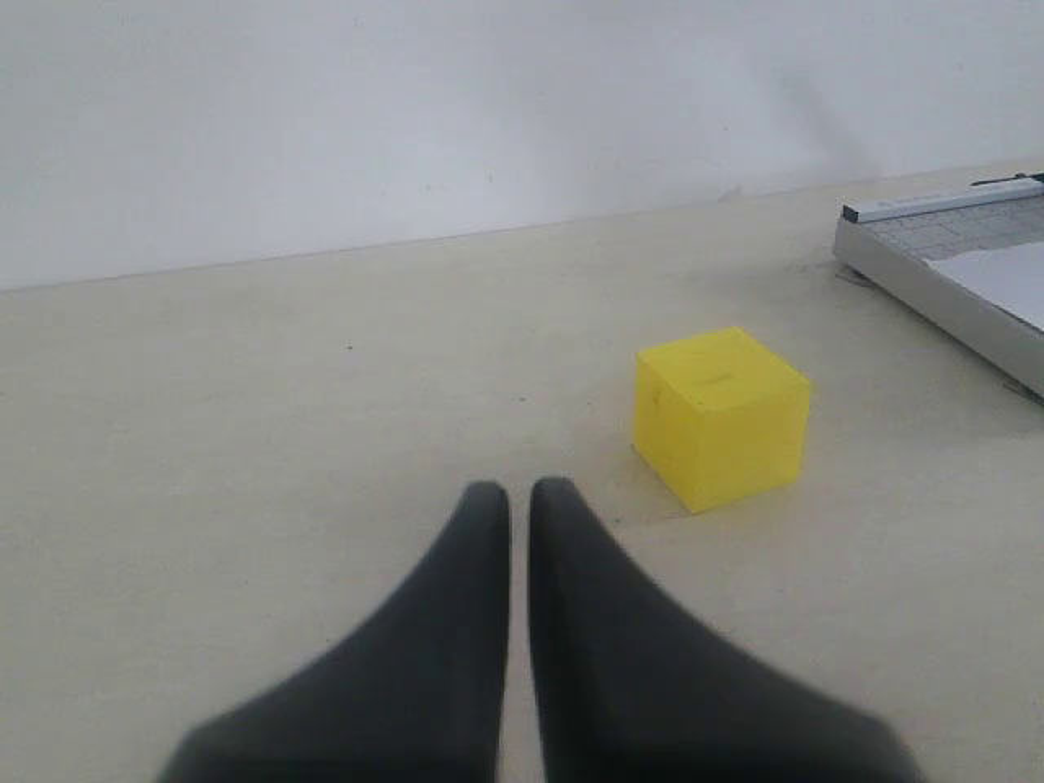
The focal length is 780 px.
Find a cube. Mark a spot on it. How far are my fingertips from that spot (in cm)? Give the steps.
Where the fingertips would meet: pixel (508, 539), depth ~ 12.1 cm
Cube: pixel (721, 416), depth ~ 36.1 cm
Forward = object depth - fingertip depth = 36.1 - 12.1 = 24.0 cm
Right of the fingertips ~ 9.7 cm
Down from the fingertips ~ -0.1 cm
Total distance = sqrt(forward**2 + right**2 + down**2) = sqrt(24.0**2 + 9.7**2 + (-0.1)**2) = 25.9 cm
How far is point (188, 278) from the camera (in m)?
0.609
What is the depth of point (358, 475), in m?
0.412
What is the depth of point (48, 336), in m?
0.539
